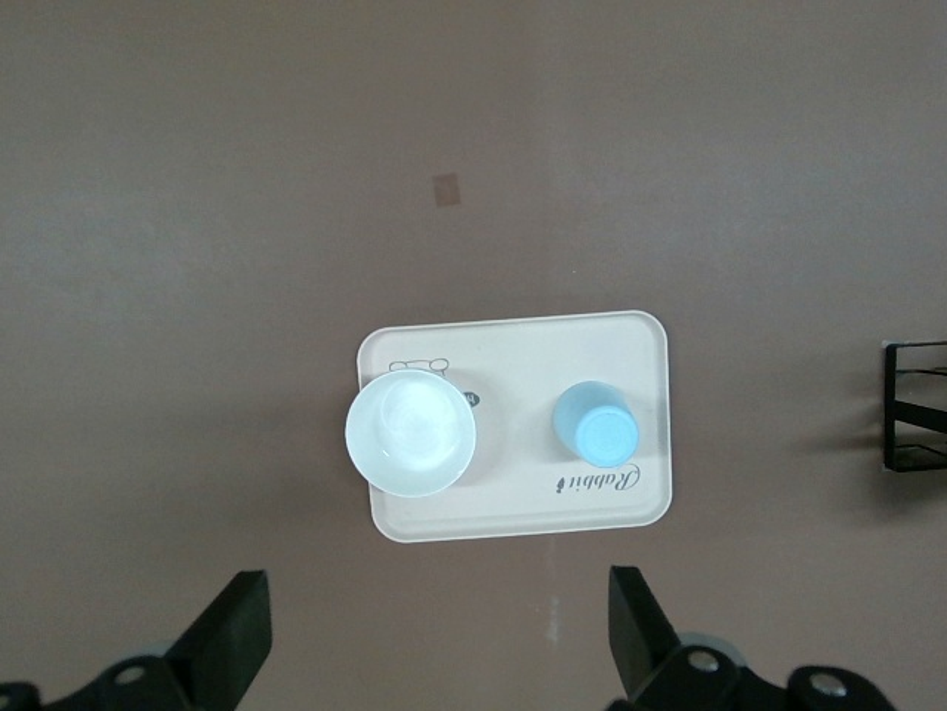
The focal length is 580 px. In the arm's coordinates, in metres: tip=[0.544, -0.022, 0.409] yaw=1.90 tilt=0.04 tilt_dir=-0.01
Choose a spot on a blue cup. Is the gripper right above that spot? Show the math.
Blue cup: pixel (594, 421)
Spot straight below the gripper: (473, 372)
Offset right in the picture: about 0.100 m
Offset up in the picture: about -0.028 m
Picture right, in the arm's axes = (cos(yaw), sin(yaw)) = (cos(1.90), sin(1.90)) = (-0.323, 0.946)
Picture up, in the arm's axes = (-sin(yaw), cos(yaw)) = (-0.946, -0.323)
Move = offset right * picture right + offset up * picture up = 0.100 * (-0.323, 0.946) + (-0.028) * (-0.946, -0.323) = (-0.006, 0.104) m
New position = tip + move = (0.544, -0.022) + (-0.006, 0.104) = (0.538, 0.082) m
Length of the move = sqrt((-0.006)^2 + 0.104^2) = 0.104 m
Lined up (within 0.02 m)? 0.104 >= 0.02, so no
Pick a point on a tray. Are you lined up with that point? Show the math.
Tray: pixel (524, 485)
Spot straight below the gripper: (473, 372)
Offset right in the picture: about 0.049 m
Offset up in the picture: about -0.117 m
Picture right, in the arm's axes = (cos(yaw), sin(yaw)) = (cos(1.90), sin(1.90)) = (-0.323, 0.946)
Picture up, in the arm's axes = (-sin(yaw), cos(yaw)) = (-0.946, -0.323)
Move = offset right * picture right + offset up * picture up = 0.049 * (-0.323, 0.946) + (-0.117) * (-0.946, -0.323) = (0.095, 0.084) m
New position = tip + move = (0.544, -0.022) + (0.095, 0.084) = (0.639, 0.062) m
Length of the move = sqrt(0.095^2 + 0.084^2) = 0.127 m
Lined up (within 0.02 m)? 0.127 >= 0.02, so no
